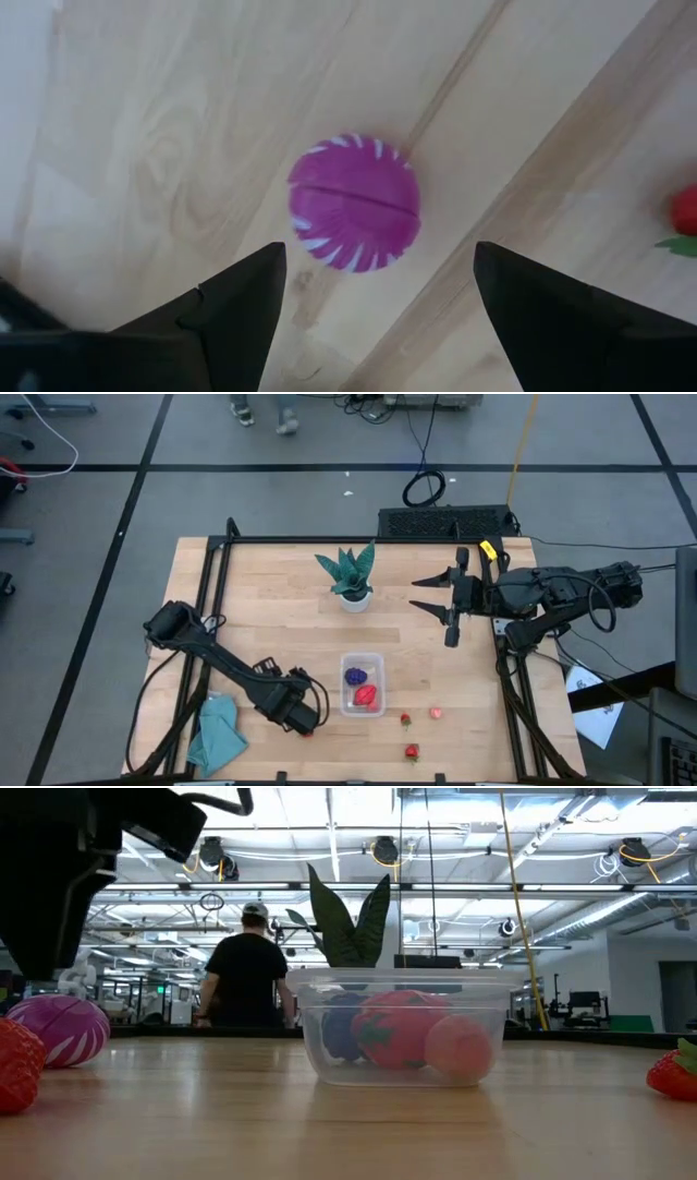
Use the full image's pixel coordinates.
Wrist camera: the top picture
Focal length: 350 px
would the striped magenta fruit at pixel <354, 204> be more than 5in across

nope

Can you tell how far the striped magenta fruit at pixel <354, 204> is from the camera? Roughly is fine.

13cm

